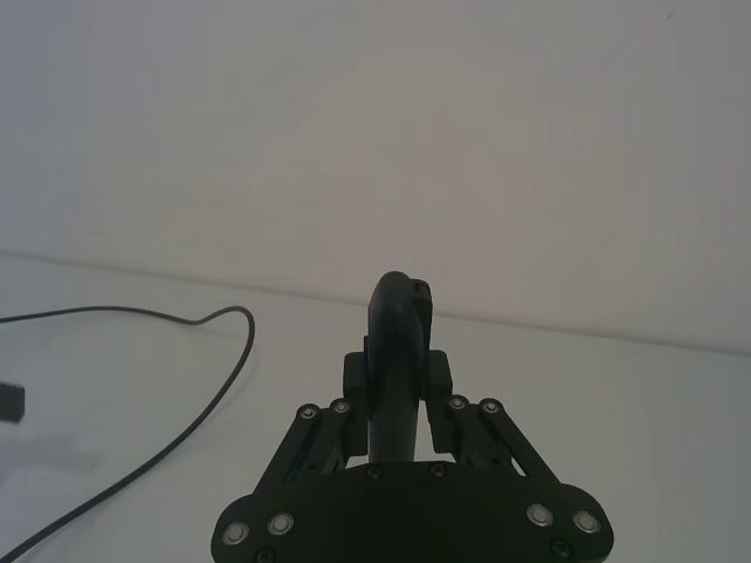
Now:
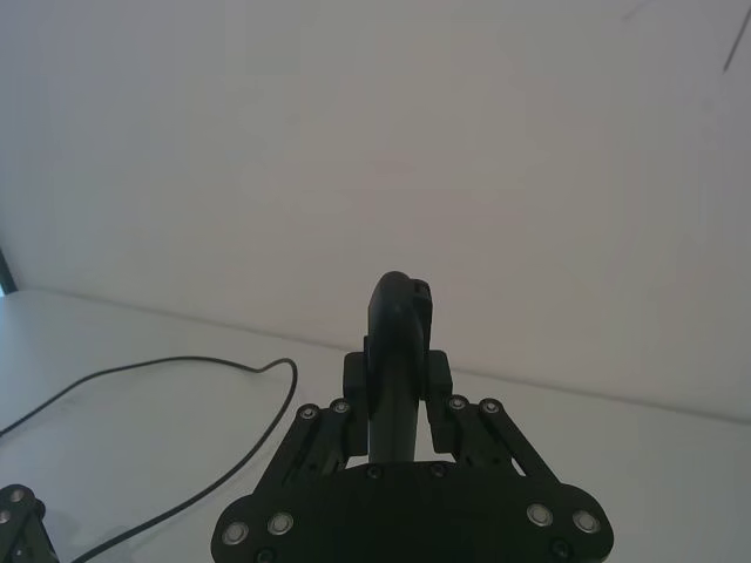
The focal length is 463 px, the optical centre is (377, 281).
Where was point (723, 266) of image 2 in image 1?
[676, 189]
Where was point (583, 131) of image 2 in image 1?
[548, 42]
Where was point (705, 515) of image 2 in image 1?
[661, 428]
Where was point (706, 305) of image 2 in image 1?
[658, 230]
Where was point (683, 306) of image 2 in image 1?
[637, 232]
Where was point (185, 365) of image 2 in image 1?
[102, 312]
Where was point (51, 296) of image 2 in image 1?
out of view
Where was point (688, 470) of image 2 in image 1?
[642, 391]
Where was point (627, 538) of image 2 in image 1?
[593, 455]
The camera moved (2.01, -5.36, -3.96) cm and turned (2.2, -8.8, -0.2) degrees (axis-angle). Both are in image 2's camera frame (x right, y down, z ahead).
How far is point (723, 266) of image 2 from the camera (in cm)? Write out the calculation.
Same point in image 1: (676, 189)
Lens distortion: small
Corrected for the turn = (676, 189) rotated by (-2.2, 8.8, 0.2) degrees = (786, 198)
Shift in y = 198 - 266 = -68 px
Pixels from centre = 198 - 281 = -83 px
Depth = (focal length * move down - pixels from centre * move ahead) / shift = (463 * (-5.36) - (-83) * (-3.96)) / (-68) = (-2481.68 - 328.68) / (-68) = -2810.36 / (-68) = 41.3 cm
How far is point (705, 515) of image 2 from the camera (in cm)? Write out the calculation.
Same point in image 1: (661, 428)
Lens distortion: small
Corrected for the turn = (661, 428) rotated by (-2.2, 8.8, 0.2) degrees = (775, 468)
Shift in x = 775 - 705 = 70 px
Pixels from centre = 775 - 377 = 398 px
Depth = (focal length * move right - pixels from centre * move ahead) / shift = (463 * 2.01 - 398 * (-3.96)) / 70 = (930.63 - (-1576.08)) / 70 = 2506.71 / 70 = 35.8 cm
